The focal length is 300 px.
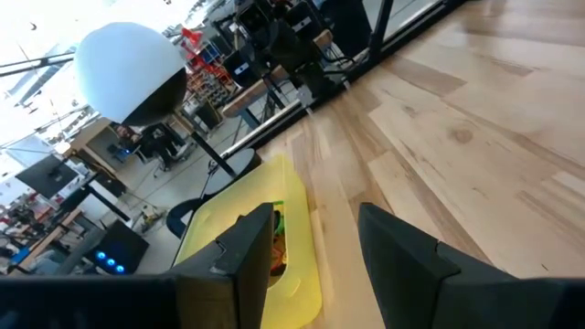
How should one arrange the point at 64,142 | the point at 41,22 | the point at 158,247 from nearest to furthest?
the point at 158,247 < the point at 41,22 < the point at 64,142

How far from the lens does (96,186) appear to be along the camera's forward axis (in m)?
4.064

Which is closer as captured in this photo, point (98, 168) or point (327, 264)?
point (327, 264)

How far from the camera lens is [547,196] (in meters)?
0.230

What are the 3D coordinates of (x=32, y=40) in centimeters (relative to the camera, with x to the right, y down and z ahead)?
(-326.2, -157.5, 364.6)

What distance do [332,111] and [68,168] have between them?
4272mm

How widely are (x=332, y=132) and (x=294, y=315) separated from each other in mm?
369

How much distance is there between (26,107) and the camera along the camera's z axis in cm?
383.0

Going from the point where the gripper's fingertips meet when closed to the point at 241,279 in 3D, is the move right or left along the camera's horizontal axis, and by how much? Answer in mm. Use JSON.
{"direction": "left", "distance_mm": 21}

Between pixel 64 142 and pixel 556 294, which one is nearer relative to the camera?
pixel 556 294

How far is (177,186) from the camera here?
411.0 cm

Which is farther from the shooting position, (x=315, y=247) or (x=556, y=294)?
(x=315, y=247)

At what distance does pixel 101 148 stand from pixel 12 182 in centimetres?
119.2

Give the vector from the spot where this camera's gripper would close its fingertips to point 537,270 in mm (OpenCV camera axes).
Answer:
(155, 51, 89)

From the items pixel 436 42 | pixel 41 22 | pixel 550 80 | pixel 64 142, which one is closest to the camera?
pixel 550 80

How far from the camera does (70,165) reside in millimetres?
3795

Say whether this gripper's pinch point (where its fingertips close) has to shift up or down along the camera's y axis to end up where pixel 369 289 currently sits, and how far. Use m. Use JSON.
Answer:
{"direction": "down", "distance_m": 0.092}

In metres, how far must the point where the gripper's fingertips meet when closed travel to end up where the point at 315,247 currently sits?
0.259

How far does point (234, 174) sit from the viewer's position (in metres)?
0.658

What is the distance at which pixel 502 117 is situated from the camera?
323 millimetres

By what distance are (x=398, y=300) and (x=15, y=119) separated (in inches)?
204.32

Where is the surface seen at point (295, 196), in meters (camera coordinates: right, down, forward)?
(0.001, 0.039, 0.402)

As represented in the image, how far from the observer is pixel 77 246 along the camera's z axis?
3084 mm

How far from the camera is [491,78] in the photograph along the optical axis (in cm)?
38.6

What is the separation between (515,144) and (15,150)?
16.082ft

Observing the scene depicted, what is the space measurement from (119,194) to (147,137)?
95.1 cm

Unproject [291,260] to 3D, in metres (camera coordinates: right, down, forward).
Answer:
(-0.003, 0.085, 0.271)
